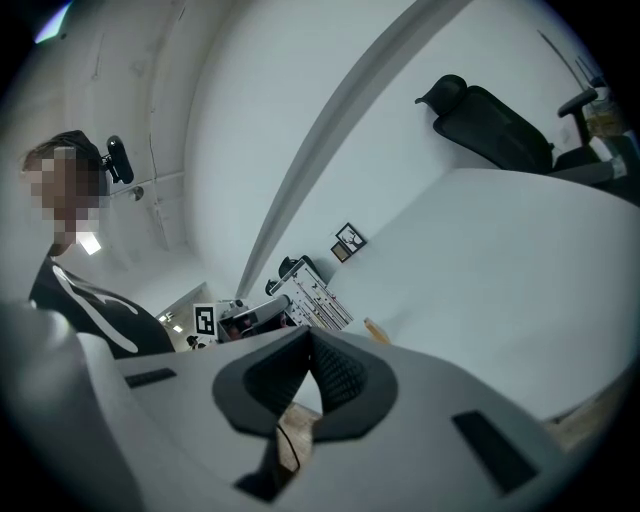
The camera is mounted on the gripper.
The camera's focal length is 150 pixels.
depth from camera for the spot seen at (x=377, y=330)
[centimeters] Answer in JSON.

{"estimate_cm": 23.5}

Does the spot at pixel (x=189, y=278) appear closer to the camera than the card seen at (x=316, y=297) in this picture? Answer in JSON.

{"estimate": false}

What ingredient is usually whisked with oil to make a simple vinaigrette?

Vinegar

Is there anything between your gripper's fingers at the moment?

No, the gripper doesn't appear to be holding anything.

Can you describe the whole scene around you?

I'm in a white-walled room beside a large pale table, with a black office chair on its far side. A person in a dark top with a white pattern stands to the left, with a dark device near their head. Further back there are printed black-and-white markers and some assorted equipment.

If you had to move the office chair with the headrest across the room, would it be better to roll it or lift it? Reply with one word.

Roll

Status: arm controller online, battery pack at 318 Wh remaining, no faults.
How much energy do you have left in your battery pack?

318 Wh

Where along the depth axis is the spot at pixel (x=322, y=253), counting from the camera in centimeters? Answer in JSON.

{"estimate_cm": 129.9}

